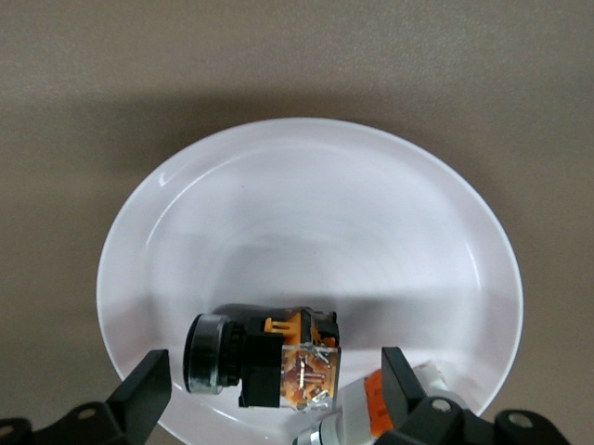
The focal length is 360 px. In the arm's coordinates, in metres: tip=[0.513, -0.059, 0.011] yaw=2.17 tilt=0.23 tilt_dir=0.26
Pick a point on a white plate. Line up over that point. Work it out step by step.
White plate: at (322, 213)
Where the gripper would land: (275, 354)
Gap right in the picture: about 0.020 m
Gap up in the picture: about 0.063 m
Picture right, in the arm's axes = (cos(yaw), sin(yaw)) = (cos(2.17), sin(2.17)) = (-0.564, 0.826)
Picture up, in the arm's axes = (-sin(yaw), cos(yaw)) = (-0.826, -0.564)
Move = gap right * picture right + gap up * picture up = 0.020 * (-0.564, 0.826) + 0.063 * (-0.826, -0.564) = (-0.063, -0.019) m
Target = tip + move = (0.513, -0.059) + (-0.063, -0.019) = (0.450, -0.078) m
Length of the move = sqrt((-0.063)^2 + (-0.019)^2) = 0.066 m
Lined up to begin with (within 0.02 m)? 0.066 >= 0.02, so no
